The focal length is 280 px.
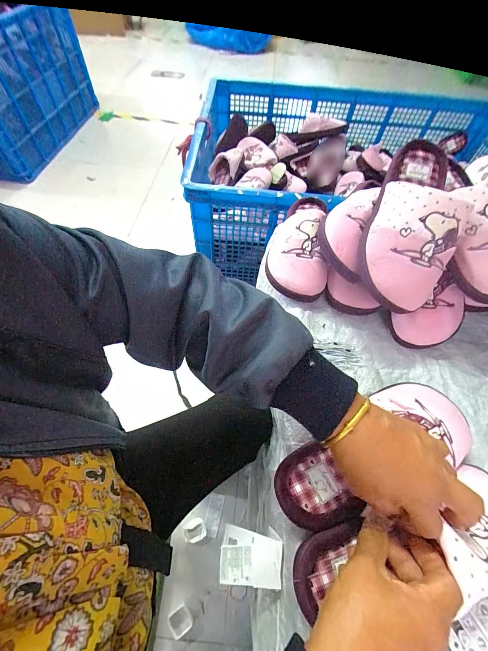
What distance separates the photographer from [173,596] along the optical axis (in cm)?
63.3

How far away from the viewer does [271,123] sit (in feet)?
3.483

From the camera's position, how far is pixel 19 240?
0.163 metres

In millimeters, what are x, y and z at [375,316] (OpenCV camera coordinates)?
(208, -15, 438)

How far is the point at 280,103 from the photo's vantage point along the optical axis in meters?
0.972

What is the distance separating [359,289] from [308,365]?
21.2 centimetres

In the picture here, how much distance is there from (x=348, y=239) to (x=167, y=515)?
19.29 inches

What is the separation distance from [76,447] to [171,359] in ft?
0.345

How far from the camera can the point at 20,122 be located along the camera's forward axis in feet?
4.146

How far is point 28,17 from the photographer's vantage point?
3.887 ft

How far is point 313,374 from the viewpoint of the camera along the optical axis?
10.00 inches

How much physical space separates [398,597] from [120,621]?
0.234 m

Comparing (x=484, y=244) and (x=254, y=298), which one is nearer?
(x=254, y=298)

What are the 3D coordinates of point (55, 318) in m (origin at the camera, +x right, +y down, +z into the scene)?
(-0.126, -0.005, 0.186)

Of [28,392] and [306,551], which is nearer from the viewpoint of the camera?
[28,392]

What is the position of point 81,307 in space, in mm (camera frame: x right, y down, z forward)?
(-117, -13, 199)

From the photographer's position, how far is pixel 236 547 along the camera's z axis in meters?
0.364

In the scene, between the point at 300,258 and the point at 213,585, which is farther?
the point at 213,585

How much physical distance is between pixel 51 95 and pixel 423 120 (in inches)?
68.10

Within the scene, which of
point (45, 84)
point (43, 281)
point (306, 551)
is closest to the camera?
point (43, 281)

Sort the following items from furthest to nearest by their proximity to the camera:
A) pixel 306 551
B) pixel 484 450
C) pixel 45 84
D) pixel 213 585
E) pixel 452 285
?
1. pixel 45 84
2. pixel 213 585
3. pixel 452 285
4. pixel 484 450
5. pixel 306 551

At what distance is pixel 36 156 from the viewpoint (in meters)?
1.405

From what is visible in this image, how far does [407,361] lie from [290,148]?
3.004ft
